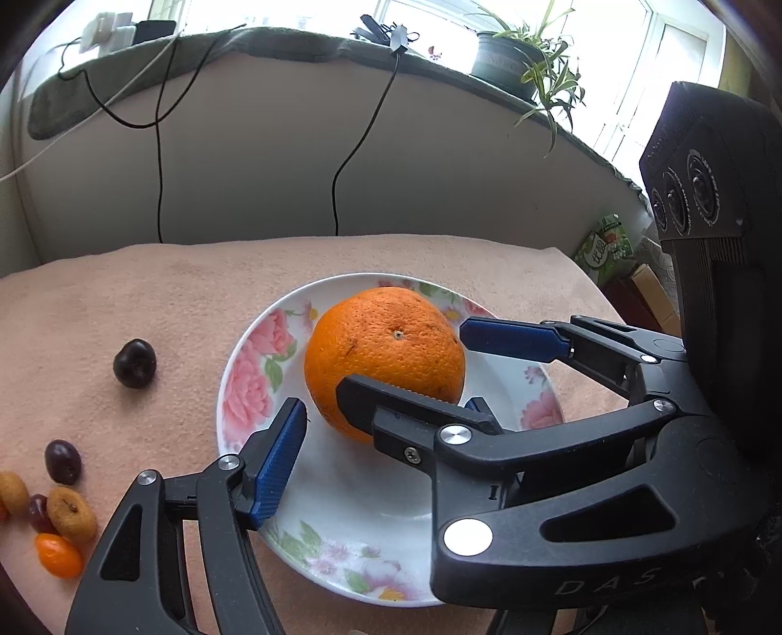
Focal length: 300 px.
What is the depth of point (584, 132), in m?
1.245
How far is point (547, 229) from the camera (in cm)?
58.9
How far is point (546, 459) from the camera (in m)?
0.046
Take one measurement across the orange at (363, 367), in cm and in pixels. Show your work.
Real size ≈ 6.6 cm
Opposite edges: (309, 392), (453, 327)
Apparent size = sqrt((453 - 309)^2 + (392 - 327)^2) = 158 px
